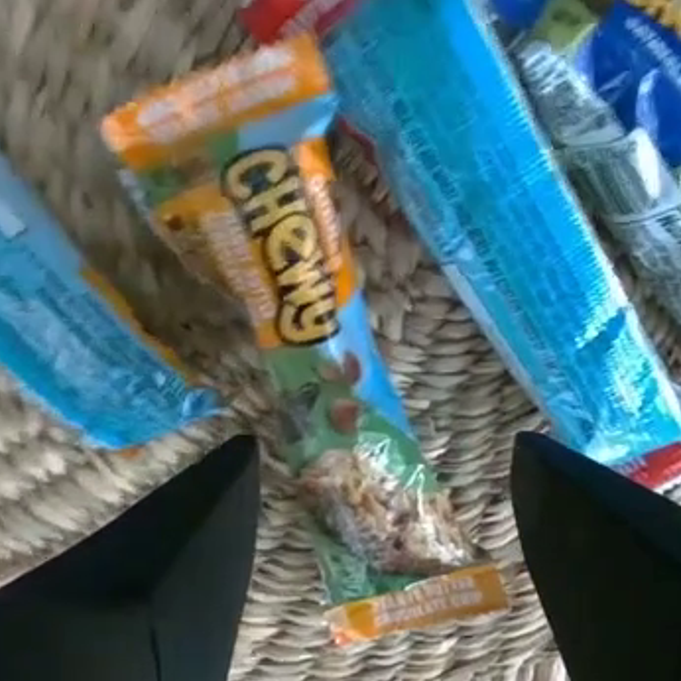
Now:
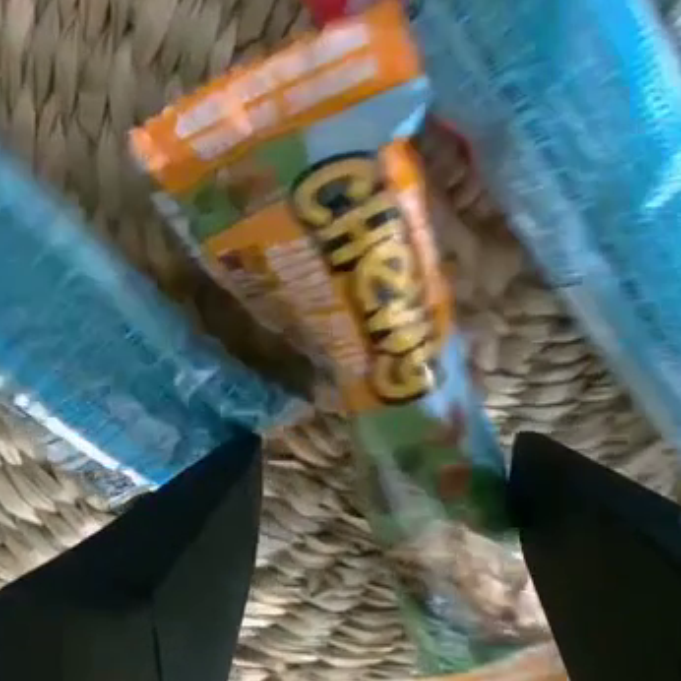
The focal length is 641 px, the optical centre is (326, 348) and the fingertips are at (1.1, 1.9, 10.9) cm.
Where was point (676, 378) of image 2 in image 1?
[531, 342]
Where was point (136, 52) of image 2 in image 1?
[114, 60]
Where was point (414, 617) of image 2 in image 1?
[318, 542]
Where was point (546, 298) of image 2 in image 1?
[441, 281]
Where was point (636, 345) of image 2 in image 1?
[498, 313]
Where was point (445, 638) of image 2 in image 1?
[346, 563]
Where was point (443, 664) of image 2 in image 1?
[347, 591]
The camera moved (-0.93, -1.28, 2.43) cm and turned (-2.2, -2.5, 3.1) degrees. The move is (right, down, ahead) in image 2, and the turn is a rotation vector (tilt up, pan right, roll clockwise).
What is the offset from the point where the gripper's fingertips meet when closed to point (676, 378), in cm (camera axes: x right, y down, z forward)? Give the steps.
In image 1: (531, 342)
Lens distortion: small
Corrected for the turn = (531, 342) rotated by (2.2, 2.5, -3.1) degrees = (561, 305)
Parallax in x = 561 - 676 = -115 px
Pixels from centre = 561 - 326 = 235 px
Depth = (focal length * move right - pixels from centre * move ahead) / parallax = (641 * (-0.93) - 235 * 2.43) / (-115) = (-596.13 - 571.05) / (-115) = -1167.18 / (-115) = 10.1 cm
Right of the camera = (x - centre x) * depth / focal length = (676 - 326) * 10.1 / 641 = 5.5 cm
Down from the camera = (y - centre y) * depth / focal length = (378 - 348) * 10.1 / 641 = 0.5 cm
From the fingertips = (right, down, depth) - fingertips = (5.5, 0.5, 10.1) - (1.1, 1.9, 10.9) = (4.4, -1.4, -0.8) cm
Between the fingers? maybe
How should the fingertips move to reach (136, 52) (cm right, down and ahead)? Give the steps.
In image 1: (114, 60)
Lens distortion: small
Corrected for the turn = (114, 60) rotated by (2.2, 2.5, -3.1) degrees = (125, 45)
Parallax in x = 125 - 136 = -11 px
Pixels from centre = 125 - 326 = -201 px
Depth = (focal length * move right - pixels from centre * move ahead) / parallax = (641 * (-0.93) - (-201) * 2.43) / (-11) = (-596.13 - (-488.43)) / (-11) = -107.7 / (-11) = 9.8 cm
Right of the camera = (x - centre x) * depth / focal length = (136 - 326) * 9.8 / 641 = -2.9 cm
Down from the camera = (y - centre y) * depth / focal length = (52 - 348) * 9.8 / 641 = -4.5 cm
From the fingertips = (right, down, depth) - fingertips = (-2.9, -4.5, 9.8) - (1.1, 1.9, 10.9) = (-4.0, -6.4, -1.1) cm
Between the fingers? no
